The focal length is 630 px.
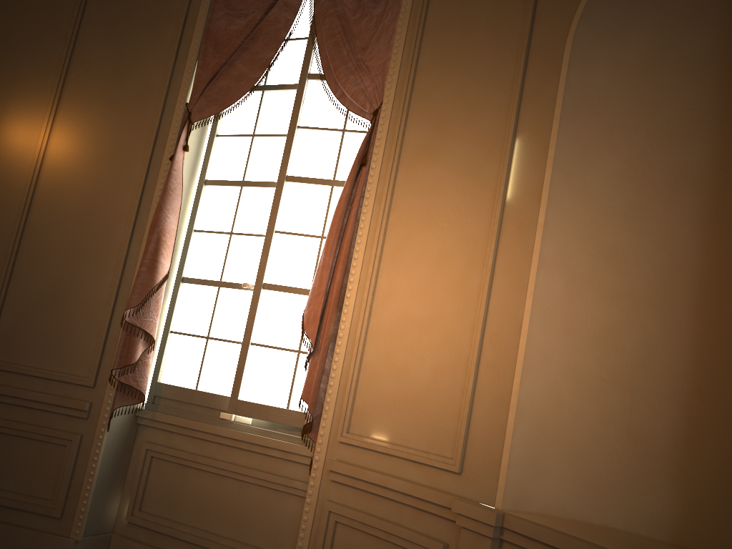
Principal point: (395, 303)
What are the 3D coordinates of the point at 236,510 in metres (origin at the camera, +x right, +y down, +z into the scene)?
(-0.84, 1.09, 3.36)

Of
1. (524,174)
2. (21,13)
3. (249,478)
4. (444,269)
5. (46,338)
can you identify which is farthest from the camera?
(21,13)

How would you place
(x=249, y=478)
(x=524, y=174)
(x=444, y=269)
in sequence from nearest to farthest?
1. (x=524, y=174)
2. (x=444, y=269)
3. (x=249, y=478)

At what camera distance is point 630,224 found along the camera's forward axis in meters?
2.46

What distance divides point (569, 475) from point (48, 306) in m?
3.00

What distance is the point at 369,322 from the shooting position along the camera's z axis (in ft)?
9.67

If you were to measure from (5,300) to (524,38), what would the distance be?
315cm

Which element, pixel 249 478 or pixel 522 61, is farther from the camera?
pixel 249 478

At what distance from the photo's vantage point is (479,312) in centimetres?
252

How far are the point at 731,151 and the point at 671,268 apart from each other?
0.47m

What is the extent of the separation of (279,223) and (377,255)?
794mm

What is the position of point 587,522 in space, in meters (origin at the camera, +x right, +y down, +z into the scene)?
(0.70, 0.79, 2.30)

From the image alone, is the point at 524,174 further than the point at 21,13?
No

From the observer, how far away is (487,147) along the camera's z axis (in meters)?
2.72

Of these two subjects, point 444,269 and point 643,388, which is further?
point 444,269

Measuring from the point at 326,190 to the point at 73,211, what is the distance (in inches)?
60.1

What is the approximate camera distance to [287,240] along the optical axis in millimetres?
3482

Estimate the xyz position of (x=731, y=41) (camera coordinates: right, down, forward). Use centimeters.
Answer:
(128, -100, 241)

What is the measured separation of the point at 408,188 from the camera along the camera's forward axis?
2989mm

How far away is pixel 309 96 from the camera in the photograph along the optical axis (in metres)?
3.62

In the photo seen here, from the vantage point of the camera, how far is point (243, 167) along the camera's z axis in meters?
3.83

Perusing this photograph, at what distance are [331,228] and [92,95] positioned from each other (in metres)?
1.91

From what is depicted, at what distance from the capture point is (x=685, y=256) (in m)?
2.36
